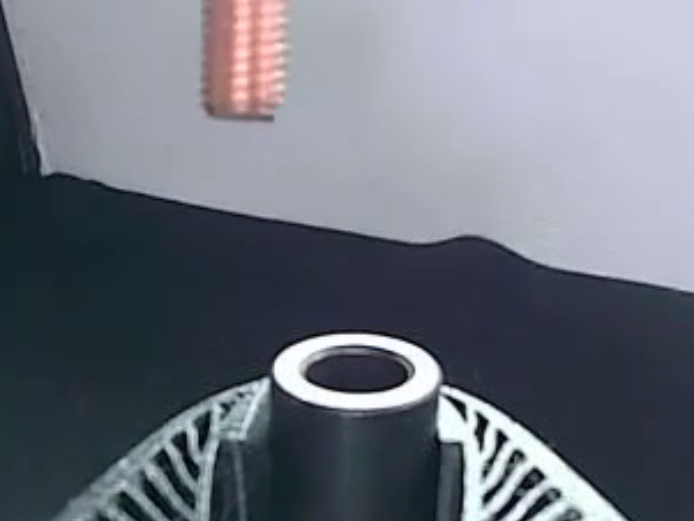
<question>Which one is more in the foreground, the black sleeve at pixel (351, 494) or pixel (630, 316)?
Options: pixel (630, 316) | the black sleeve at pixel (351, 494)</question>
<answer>the black sleeve at pixel (351, 494)</answer>
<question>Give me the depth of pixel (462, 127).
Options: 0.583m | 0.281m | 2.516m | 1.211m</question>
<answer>0.583m</answer>
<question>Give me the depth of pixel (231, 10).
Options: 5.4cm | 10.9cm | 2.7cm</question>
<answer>10.9cm</answer>
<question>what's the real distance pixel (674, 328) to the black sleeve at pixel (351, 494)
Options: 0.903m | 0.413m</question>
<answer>0.413m</answer>
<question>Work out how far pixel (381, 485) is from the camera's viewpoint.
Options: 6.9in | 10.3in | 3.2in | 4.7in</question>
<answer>4.7in</answer>
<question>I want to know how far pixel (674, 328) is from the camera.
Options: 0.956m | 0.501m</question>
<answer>0.501m</answer>
